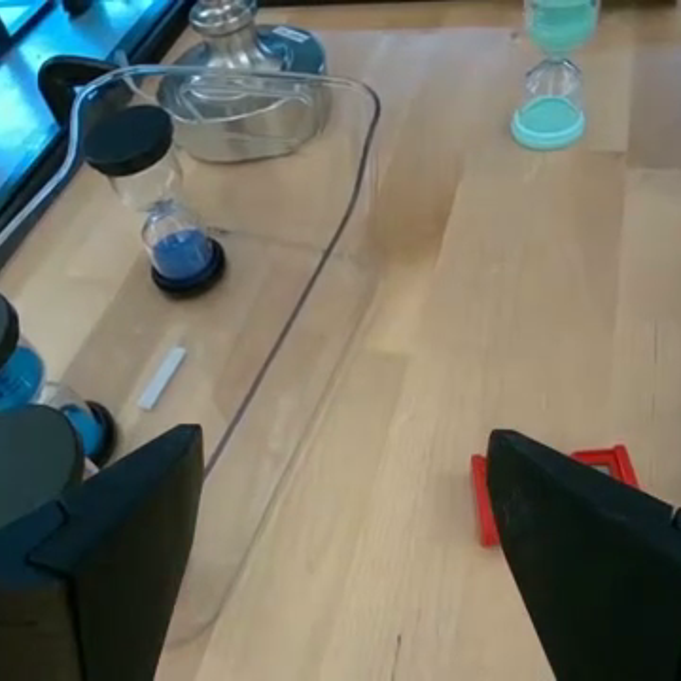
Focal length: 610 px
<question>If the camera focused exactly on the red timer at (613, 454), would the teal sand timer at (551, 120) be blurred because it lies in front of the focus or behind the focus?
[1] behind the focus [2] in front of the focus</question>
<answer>[1] behind the focus</answer>
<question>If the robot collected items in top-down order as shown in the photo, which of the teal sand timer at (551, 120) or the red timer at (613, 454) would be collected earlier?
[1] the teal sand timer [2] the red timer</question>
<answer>[1] the teal sand timer</answer>
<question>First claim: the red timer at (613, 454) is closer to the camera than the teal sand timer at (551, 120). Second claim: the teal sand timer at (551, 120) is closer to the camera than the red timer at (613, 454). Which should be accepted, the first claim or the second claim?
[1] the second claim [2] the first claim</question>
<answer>[2] the first claim</answer>
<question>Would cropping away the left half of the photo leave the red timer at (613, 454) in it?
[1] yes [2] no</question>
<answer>[1] yes</answer>
